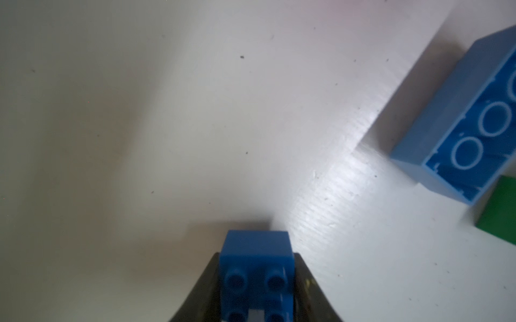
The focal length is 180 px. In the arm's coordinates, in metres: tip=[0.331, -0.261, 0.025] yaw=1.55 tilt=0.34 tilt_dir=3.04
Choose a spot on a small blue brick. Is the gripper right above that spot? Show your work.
Small blue brick: at (256, 267)
Going straight down, the gripper lands at: (257, 261)
Offset right in the image ~ -0.001 m
Offset up in the image ~ 0.011 m (measured parallel to the ground, though from here the point appears below the landing spot)
Image right, in the arm's axes = (cos(yaw), sin(yaw)) = (cos(1.55), sin(1.55)) = (0.021, 1.000)
Image up, in the arm's axes = (-sin(yaw), cos(yaw)) = (-1.000, 0.021)
Move = offset right * image right + offset up * image up = -0.001 * (0.021, 1.000) + 0.011 * (-1.000, 0.021) = (-0.011, -0.001) m
Target = tip + move = (0.331, -0.261) + (-0.011, -0.001) = (0.320, -0.262) m
Length of the move = sqrt((-0.011)**2 + (-0.001)**2) = 0.011 m
Lined up (within 0.02 m)? 0.011 < 0.02, so yes
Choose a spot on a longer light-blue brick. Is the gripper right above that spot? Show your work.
Longer light-blue brick: at (452, 117)
Going straight down, the gripper lands at: (257, 261)
Offset right in the image ~ 0.080 m
Offset up in the image ~ 0.069 m
Image right, in the arm's axes = (cos(yaw), sin(yaw)) = (cos(1.55), sin(1.55)) = (0.021, 1.000)
Image up, in the arm's axes = (-sin(yaw), cos(yaw)) = (-1.000, 0.021)
Move = offset right * image right + offset up * image up = 0.080 * (0.021, 1.000) + 0.069 * (-1.000, 0.021) = (-0.067, 0.081) m
Target = tip + move = (0.331, -0.261) + (-0.067, 0.081) = (0.264, -0.180) m
Length of the move = sqrt((-0.067)**2 + 0.081**2) = 0.105 m
Lined up (within 0.02 m)? 0.105 >= 0.02, so no
